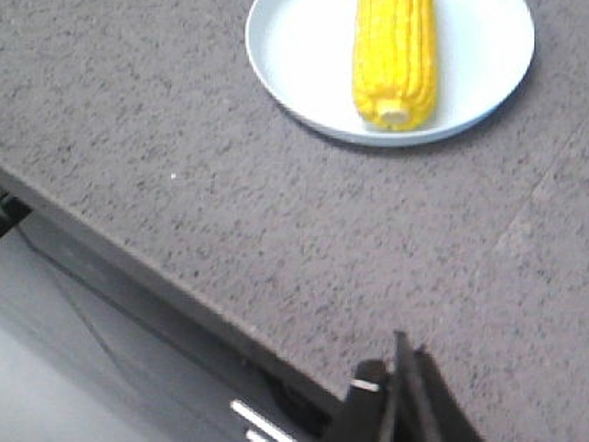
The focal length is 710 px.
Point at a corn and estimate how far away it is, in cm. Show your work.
Location: (395, 19)
Opposite edges: (356, 19), (435, 19)
Size in pixels = 435 - 356 = 79 px
Physical size ≈ 4.8 cm
Distance = focal length * physical size / size in pixels = 710 * 4.8 / 79 = 43.1 cm
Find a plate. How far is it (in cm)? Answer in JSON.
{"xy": [304, 33], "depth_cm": 47.6}
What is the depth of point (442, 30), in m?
0.481
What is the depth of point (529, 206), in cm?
40.3
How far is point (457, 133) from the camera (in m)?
0.434
